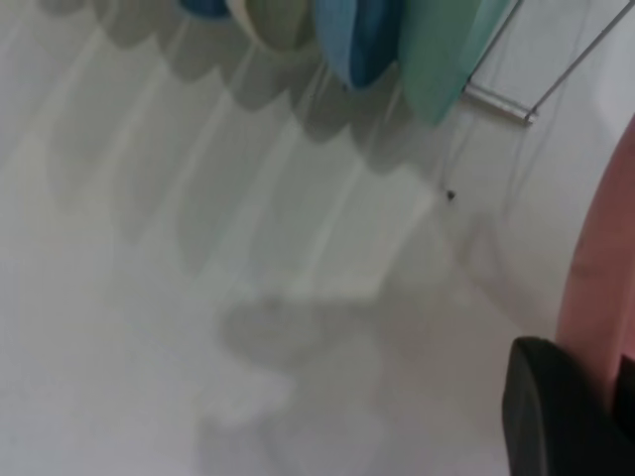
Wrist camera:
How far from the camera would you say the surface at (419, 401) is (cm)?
30.6
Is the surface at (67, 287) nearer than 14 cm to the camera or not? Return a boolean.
False
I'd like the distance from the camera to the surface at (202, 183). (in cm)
31.8
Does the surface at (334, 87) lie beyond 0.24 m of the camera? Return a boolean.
True
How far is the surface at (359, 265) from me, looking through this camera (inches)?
12.4
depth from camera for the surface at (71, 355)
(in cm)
30.3
